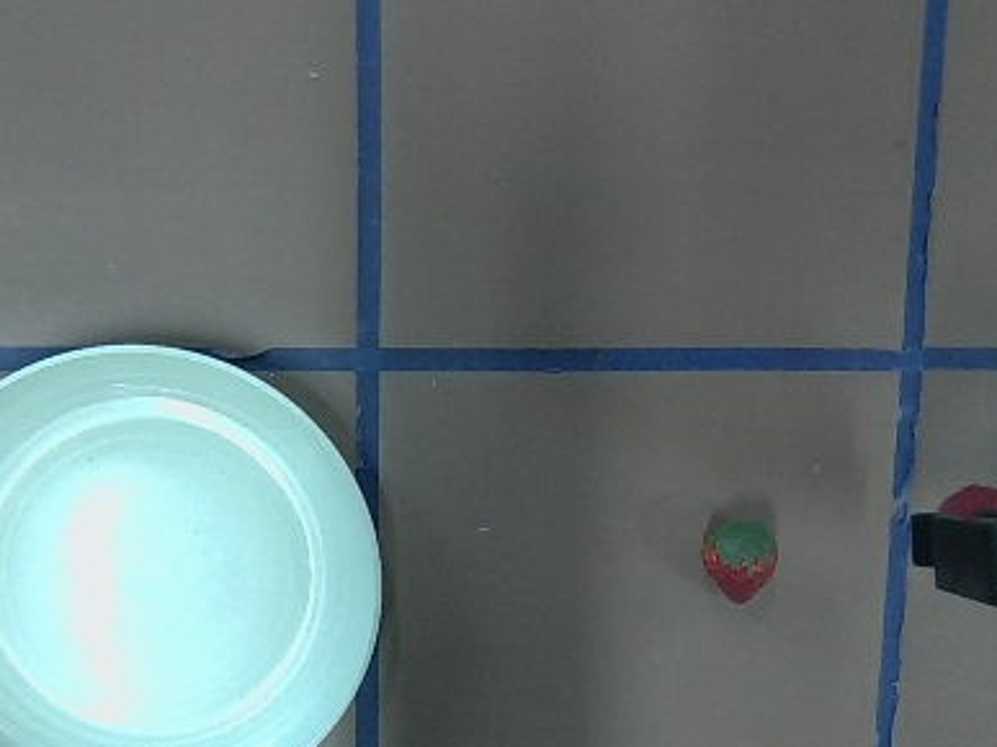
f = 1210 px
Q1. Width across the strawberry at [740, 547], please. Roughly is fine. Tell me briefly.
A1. The span of the strawberry at [740, 547] from edge to edge is 0.03 metres.

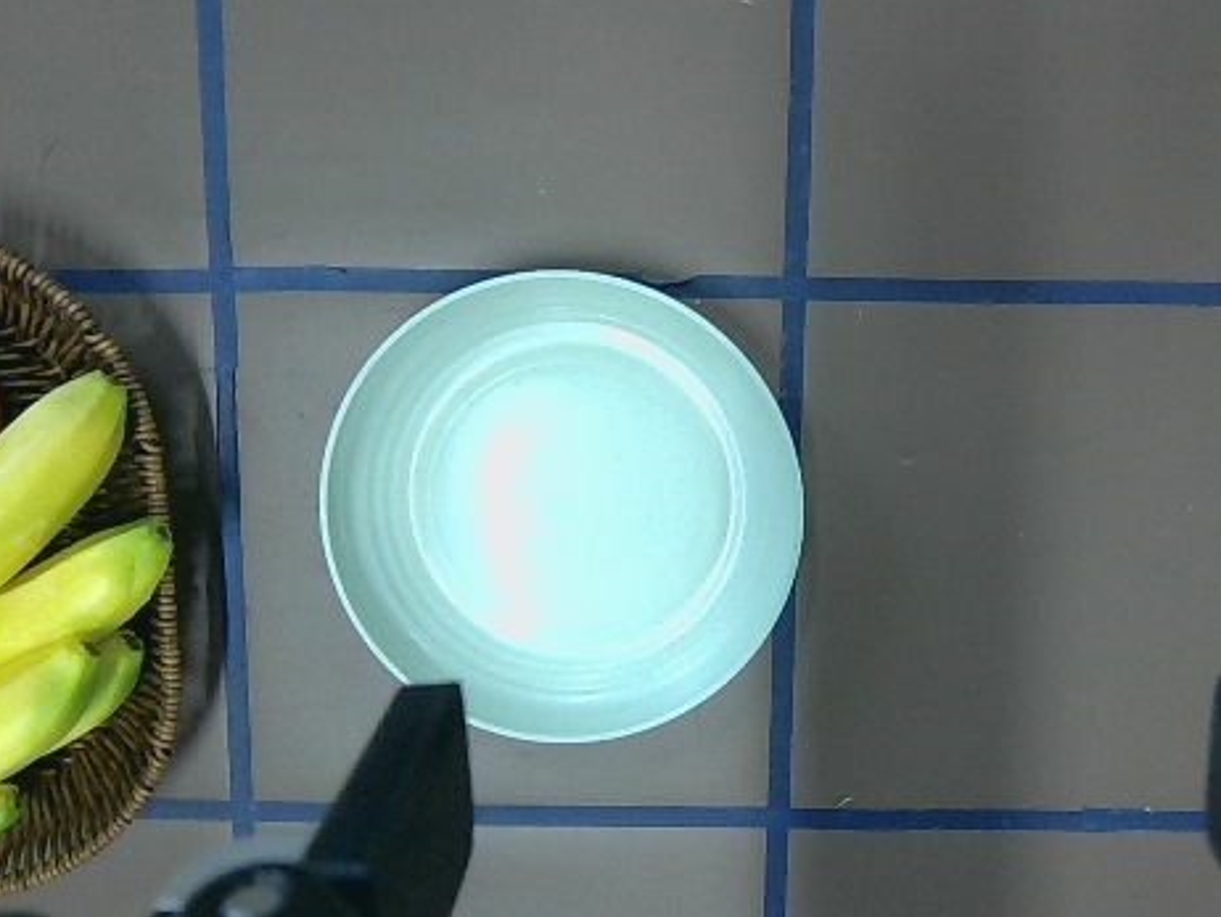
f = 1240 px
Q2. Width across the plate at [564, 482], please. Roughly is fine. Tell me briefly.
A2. The span of the plate at [564, 482] from edge to edge is 0.20 metres.

